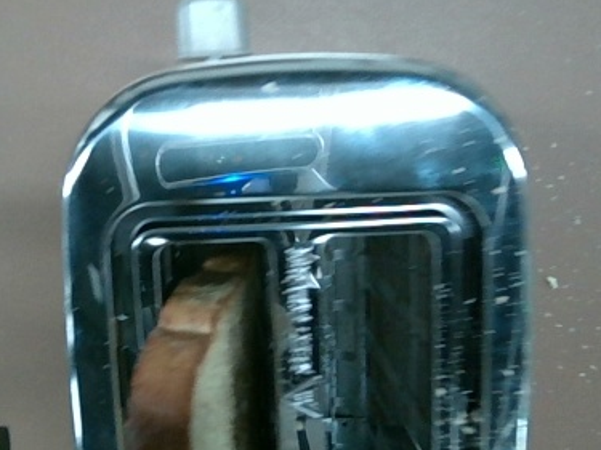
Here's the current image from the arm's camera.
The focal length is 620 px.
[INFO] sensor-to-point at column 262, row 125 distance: 19 centimetres
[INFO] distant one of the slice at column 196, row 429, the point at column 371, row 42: the point at column 371, row 42
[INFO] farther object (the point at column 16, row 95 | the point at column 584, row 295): the point at column 584, row 295
